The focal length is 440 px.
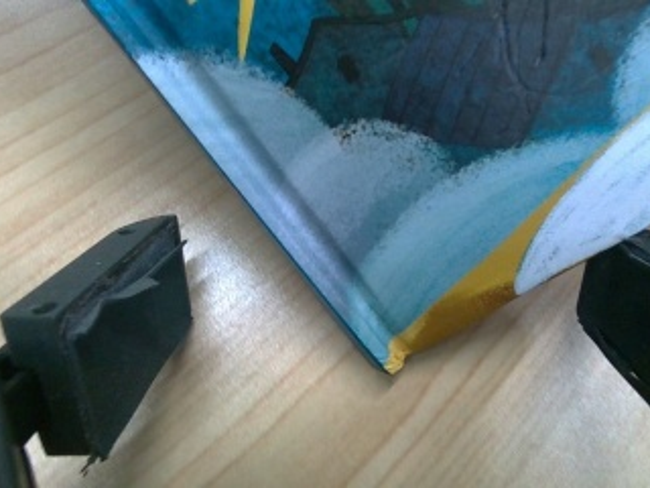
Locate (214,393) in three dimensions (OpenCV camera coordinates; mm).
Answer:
(-23, 32, 95)

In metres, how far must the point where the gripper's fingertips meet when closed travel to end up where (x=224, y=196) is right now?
0.045

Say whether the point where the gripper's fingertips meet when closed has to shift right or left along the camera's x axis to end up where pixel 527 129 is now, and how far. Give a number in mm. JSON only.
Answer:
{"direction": "right", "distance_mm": 20}

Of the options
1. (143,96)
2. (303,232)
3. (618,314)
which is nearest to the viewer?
(618,314)

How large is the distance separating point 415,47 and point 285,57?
0.026m

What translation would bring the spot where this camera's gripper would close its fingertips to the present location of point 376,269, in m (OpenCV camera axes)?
(-0.006, 0.004, -0.014)

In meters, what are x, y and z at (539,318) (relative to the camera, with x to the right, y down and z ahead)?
(0.053, 0.019, 0.106)

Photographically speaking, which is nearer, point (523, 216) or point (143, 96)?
point (523, 216)

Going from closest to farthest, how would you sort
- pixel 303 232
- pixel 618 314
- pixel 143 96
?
pixel 618 314, pixel 303 232, pixel 143 96

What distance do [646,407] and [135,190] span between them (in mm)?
134

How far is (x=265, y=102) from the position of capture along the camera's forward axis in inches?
3.68

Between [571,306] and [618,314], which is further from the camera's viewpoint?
[571,306]

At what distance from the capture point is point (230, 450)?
9.1 centimetres

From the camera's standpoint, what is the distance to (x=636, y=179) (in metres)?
0.077

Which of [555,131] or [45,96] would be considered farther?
[45,96]

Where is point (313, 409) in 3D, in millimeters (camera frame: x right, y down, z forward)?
(-2, 36, 95)

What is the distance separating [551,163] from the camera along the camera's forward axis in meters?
0.080

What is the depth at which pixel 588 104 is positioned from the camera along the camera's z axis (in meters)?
0.074

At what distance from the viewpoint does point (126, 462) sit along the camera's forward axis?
8.9 centimetres

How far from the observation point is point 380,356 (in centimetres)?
9.7

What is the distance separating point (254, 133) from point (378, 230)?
1.35 inches

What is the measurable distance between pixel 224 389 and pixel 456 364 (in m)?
0.052

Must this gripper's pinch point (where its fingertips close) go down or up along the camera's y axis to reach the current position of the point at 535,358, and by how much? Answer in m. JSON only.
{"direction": "down", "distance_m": 0.026}

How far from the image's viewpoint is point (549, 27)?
0.072 meters

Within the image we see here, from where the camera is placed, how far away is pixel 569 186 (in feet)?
0.263

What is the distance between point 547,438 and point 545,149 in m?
0.064

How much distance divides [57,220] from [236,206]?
0.041 metres
